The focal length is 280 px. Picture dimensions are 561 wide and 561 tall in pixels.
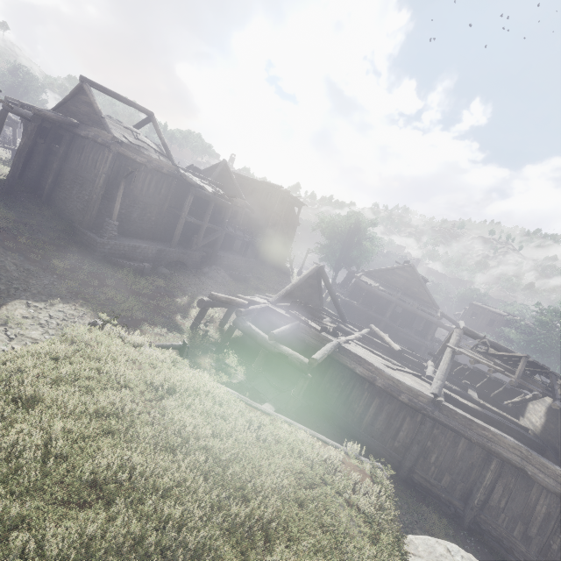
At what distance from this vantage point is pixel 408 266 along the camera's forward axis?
1187 inches

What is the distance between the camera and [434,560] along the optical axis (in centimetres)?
752

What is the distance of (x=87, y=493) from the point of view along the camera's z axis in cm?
337

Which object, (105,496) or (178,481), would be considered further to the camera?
(178,481)

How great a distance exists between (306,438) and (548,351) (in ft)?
106

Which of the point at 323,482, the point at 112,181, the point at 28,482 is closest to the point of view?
the point at 28,482

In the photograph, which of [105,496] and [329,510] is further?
[329,510]

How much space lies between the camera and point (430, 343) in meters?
27.7

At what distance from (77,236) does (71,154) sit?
6208mm

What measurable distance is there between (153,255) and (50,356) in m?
15.8

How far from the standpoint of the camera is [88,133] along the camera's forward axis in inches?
717

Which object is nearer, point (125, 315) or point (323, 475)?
point (323, 475)

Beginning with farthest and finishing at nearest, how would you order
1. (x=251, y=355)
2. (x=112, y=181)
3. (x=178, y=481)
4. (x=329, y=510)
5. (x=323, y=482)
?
(x=112, y=181) → (x=251, y=355) → (x=323, y=482) → (x=329, y=510) → (x=178, y=481)

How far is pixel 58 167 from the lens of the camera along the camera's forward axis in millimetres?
19281

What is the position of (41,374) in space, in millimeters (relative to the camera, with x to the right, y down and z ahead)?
(-4088, 1613, 4801)

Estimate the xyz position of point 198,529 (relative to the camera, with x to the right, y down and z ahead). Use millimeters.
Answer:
(-1036, 3152, 3545)

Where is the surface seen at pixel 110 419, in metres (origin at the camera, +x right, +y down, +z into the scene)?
(-2.73, 2.22, 4.48)

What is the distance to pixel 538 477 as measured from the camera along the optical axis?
9.80 meters

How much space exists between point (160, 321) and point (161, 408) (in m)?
10.5

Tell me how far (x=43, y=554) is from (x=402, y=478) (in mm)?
12565

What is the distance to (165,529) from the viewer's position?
3441 mm

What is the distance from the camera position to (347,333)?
1827 centimetres

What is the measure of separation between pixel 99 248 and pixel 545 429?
24.6 metres
